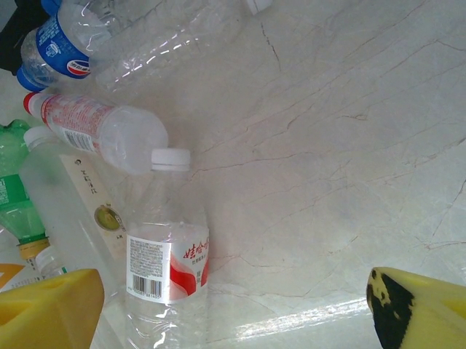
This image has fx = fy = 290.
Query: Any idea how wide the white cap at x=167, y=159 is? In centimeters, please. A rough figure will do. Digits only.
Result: 2
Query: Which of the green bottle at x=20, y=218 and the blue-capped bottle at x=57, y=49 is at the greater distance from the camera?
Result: green bottle
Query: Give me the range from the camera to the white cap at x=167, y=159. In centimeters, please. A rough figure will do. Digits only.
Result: 23
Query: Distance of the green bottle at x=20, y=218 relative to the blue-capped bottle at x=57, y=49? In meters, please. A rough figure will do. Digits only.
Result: 0.19
